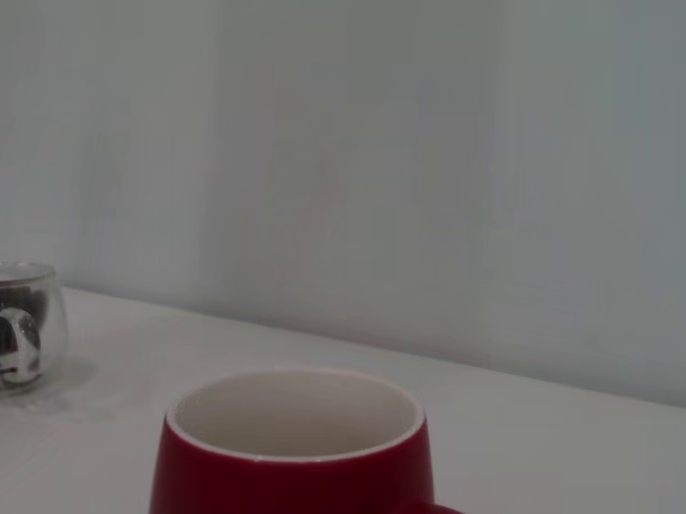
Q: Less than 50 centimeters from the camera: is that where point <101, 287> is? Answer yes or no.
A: No.
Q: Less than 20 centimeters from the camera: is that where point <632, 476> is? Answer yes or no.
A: No.
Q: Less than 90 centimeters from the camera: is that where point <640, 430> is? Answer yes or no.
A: Yes.
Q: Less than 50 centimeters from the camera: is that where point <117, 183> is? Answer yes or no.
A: No.
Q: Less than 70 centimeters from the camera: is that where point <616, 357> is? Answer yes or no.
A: Yes.
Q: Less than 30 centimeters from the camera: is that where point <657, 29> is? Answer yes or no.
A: No.
